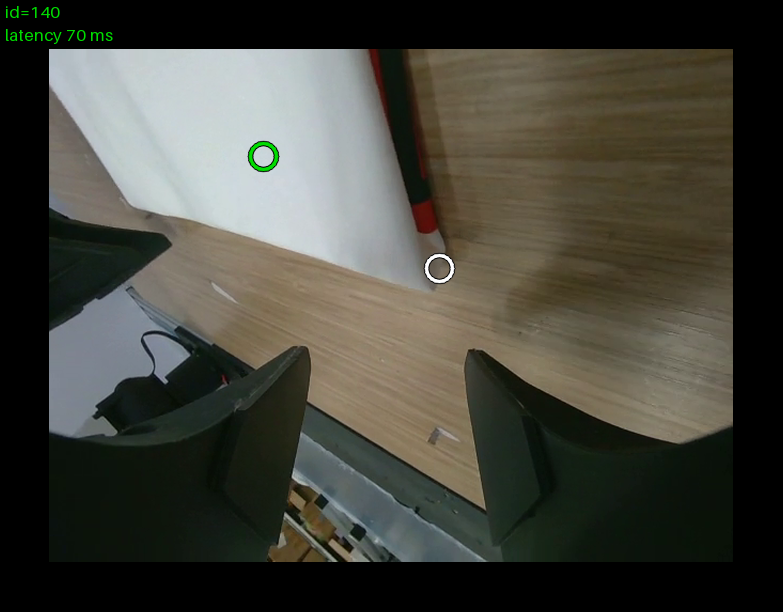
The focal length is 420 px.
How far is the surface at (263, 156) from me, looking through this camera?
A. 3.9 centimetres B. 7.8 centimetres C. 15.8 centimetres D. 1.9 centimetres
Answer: C. 15.8 centimetres
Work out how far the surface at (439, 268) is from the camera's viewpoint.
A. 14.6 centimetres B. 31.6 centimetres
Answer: A. 14.6 centimetres
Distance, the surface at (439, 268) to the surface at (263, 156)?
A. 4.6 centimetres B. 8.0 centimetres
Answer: B. 8.0 centimetres
